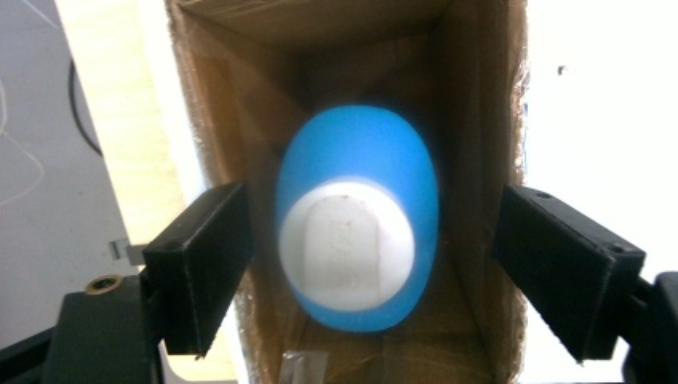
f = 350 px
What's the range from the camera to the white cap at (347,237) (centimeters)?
7.4

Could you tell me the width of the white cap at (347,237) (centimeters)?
3.1

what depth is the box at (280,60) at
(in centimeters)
19.7

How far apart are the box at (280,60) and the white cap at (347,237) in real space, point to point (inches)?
6.1

